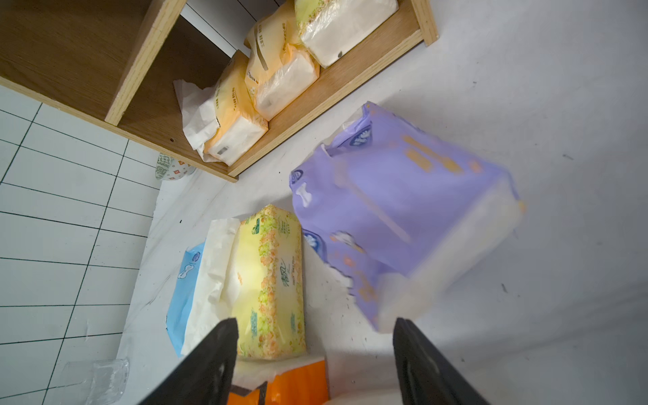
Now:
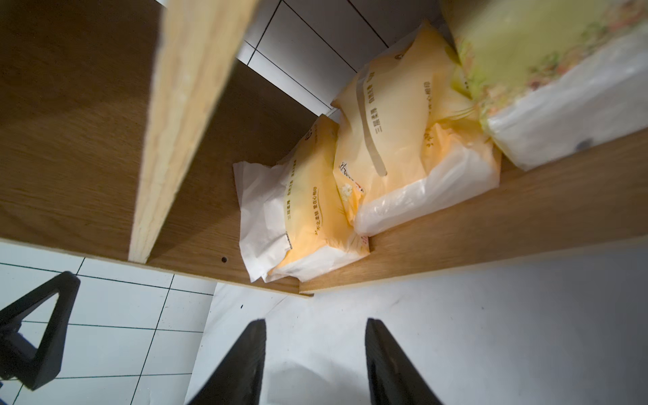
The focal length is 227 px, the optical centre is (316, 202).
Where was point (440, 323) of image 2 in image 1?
[300, 152]
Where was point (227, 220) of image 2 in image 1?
[172, 117]
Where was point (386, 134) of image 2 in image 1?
[266, 47]
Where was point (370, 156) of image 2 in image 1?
[260, 61]
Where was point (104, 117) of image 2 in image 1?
[70, 24]
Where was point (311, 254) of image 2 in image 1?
[232, 126]
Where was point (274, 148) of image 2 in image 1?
[205, 79]
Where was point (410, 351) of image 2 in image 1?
[287, 171]
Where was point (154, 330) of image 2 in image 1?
[86, 265]
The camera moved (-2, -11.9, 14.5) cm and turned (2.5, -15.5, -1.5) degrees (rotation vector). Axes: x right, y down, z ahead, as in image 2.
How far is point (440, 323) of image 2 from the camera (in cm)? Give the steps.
Same point in image 1: (300, 152)
Lens distortion: small, but non-square pixels can throw off triangulation
Depth ~ 14.5 cm
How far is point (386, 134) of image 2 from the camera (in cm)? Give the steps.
Same point in image 1: (266, 47)
Lens distortion: small, but non-square pixels can throw off triangulation
Depth ~ 13.1 cm
